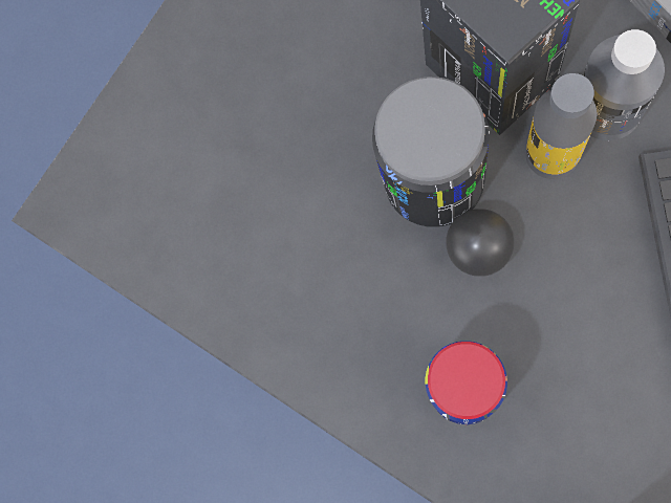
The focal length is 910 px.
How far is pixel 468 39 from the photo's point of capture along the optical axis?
683 mm

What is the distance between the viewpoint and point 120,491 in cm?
147.6

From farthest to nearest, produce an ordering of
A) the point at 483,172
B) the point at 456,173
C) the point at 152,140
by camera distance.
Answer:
1. the point at 152,140
2. the point at 483,172
3. the point at 456,173

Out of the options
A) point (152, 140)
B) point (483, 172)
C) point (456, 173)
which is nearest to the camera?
point (456, 173)

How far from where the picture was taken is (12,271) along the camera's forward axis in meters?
1.579

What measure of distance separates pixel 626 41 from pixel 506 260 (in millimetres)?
194

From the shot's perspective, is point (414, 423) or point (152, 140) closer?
point (414, 423)

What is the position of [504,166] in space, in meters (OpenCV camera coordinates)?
(0.149, -0.075, 0.799)

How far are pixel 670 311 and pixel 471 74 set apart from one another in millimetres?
256

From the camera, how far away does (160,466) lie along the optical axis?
1.476 meters

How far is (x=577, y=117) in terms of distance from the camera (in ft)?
2.199

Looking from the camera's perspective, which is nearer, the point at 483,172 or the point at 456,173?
the point at 456,173

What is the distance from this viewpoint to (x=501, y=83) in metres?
0.696

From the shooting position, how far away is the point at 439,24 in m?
0.711

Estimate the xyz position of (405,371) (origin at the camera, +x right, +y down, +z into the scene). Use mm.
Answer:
(60, 102, 774)

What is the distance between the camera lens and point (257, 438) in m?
1.464

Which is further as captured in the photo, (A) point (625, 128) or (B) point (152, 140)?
(B) point (152, 140)

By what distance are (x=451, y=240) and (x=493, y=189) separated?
0.080 metres

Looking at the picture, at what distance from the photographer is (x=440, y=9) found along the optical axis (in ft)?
2.244

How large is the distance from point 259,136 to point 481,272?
9.59 inches

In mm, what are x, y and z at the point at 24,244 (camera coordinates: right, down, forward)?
(-544, -12, 1586)

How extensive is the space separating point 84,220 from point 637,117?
498mm

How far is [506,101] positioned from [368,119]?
144 millimetres
